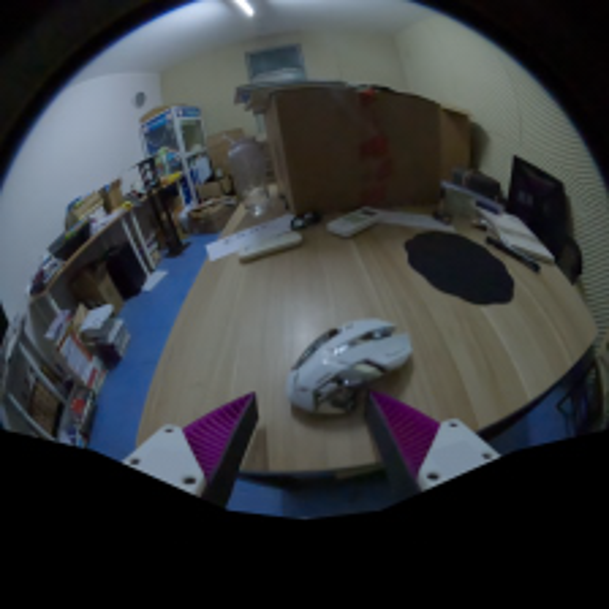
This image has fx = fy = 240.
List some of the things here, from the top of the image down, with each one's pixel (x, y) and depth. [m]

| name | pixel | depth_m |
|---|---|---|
| large cardboard box | [218, 145] | 2.531 |
| large cardboard box | [333, 148] | 0.425 |
| clear plastic bottle | [246, 159] | 0.491 |
| large cardboard box | [207, 191] | 2.730 |
| white remote control | [362, 218] | 0.451 |
| white paper sheet | [392, 218] | 0.479 |
| white remote control | [284, 240] | 0.427 |
| black mouse pad | [458, 265] | 0.328 |
| white computer mouse | [327, 376] | 0.186 |

